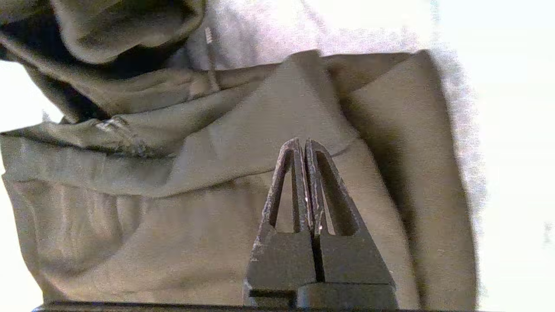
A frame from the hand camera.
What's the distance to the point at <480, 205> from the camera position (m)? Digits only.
0.179
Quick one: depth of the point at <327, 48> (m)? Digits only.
0.210
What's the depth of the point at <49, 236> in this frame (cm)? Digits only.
37.9
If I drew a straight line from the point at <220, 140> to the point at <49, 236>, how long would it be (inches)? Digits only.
13.9
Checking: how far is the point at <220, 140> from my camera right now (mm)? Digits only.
195
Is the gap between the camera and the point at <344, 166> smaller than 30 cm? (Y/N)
Y
